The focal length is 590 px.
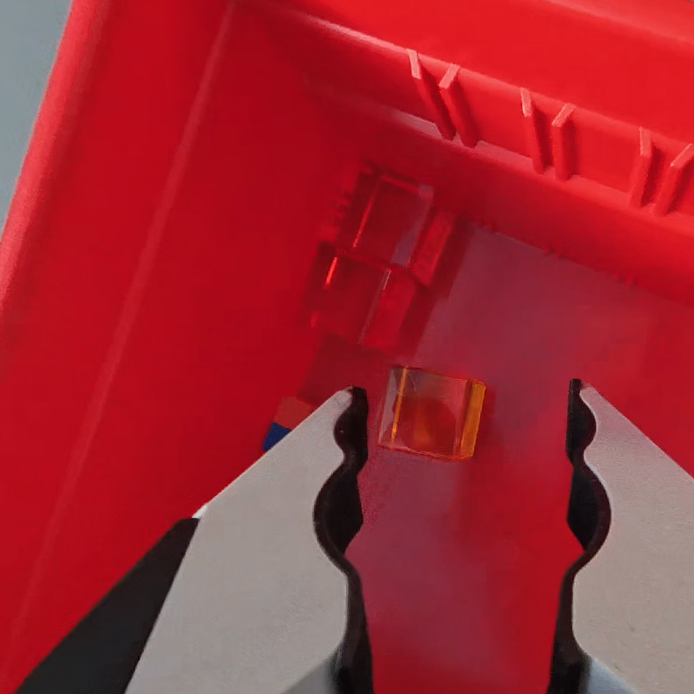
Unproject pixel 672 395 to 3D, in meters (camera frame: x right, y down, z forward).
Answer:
(0.098, 0.014, 0.161)

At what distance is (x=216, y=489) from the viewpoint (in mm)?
191

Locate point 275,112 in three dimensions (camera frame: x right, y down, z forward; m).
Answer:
(-0.014, -0.053, 0.156)

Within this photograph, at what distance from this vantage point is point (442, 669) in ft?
0.59

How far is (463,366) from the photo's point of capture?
0.19m

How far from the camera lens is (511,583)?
17.4 centimetres

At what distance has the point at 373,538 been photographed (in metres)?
0.19

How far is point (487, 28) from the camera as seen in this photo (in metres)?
0.10

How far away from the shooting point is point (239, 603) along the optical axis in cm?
7.8

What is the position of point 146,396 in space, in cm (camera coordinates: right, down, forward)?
(-4.6, 1.4, 15.6)

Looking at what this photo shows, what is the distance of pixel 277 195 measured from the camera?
167mm

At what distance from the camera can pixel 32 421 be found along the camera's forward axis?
13.4 centimetres
